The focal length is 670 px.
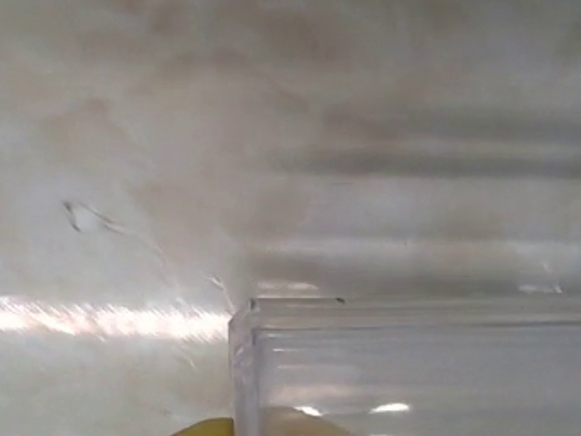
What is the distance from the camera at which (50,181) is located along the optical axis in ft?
0.542

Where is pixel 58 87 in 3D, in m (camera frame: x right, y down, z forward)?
(-0.056, -0.032, 0.158)

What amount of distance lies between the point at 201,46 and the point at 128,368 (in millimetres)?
89

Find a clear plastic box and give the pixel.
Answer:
(500, 375)

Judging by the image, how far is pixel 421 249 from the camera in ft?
0.575

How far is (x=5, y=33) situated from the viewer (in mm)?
153

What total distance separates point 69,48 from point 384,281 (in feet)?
0.322

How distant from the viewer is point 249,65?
15.8 centimetres

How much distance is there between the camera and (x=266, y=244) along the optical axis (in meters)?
0.173

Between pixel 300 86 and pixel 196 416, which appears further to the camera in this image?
pixel 196 416

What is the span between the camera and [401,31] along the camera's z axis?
6.20 inches

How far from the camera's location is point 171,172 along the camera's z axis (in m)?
0.166

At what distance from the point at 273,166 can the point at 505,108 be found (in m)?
0.058

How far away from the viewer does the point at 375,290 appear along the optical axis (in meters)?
0.178

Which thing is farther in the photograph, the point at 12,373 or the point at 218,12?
the point at 12,373

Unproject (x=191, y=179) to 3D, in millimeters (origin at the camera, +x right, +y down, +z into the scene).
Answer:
(-25, -10, 167)

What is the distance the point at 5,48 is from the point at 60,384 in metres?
0.092

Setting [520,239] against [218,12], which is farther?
[520,239]
